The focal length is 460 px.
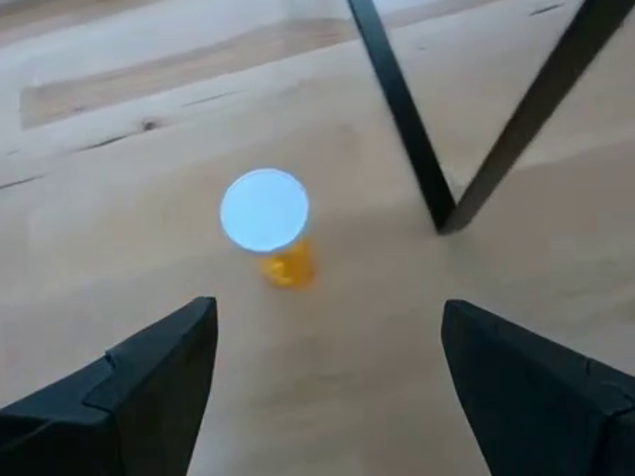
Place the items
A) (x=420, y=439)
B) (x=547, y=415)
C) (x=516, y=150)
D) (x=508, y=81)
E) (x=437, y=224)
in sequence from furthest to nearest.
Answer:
(x=508, y=81) → (x=437, y=224) → (x=420, y=439) → (x=516, y=150) → (x=547, y=415)

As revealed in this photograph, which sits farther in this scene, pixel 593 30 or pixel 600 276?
pixel 600 276

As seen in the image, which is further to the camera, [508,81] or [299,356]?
[508,81]

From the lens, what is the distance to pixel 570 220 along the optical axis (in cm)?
19.5

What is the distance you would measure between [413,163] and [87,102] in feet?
0.55

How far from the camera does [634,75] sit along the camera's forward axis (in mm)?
214

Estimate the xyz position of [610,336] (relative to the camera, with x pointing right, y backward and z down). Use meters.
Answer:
(0.113, -0.180, 0.038)

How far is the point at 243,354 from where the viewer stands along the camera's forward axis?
18.7 centimetres

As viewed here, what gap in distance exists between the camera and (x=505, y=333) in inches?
3.46

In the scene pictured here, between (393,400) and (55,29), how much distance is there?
0.844 feet

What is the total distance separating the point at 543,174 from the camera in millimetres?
202

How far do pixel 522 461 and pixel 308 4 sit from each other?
0.752 feet

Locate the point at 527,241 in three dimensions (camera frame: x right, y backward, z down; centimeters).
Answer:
(8.7, -19.4, 0.2)

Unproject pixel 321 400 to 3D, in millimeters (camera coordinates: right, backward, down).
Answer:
(1, -179, 64)

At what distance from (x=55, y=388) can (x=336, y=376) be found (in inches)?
5.22

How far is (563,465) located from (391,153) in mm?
158

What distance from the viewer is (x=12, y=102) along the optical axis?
23.2 centimetres

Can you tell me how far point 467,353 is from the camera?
0.318 ft

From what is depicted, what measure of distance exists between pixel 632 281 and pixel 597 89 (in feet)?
0.29

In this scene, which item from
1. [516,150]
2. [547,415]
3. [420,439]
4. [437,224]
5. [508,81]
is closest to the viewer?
[547,415]

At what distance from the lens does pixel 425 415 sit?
17.6 centimetres

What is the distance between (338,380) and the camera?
18.1 centimetres

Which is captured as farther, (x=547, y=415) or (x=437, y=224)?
(x=437, y=224)
